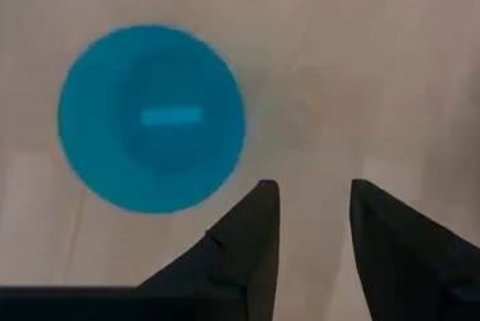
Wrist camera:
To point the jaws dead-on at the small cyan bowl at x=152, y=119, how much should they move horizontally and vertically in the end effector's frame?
left: 10.4 cm and down: 4.7 cm
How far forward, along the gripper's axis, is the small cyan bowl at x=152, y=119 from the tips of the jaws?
about 19.5 cm
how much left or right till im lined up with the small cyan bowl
left: 10.4 cm
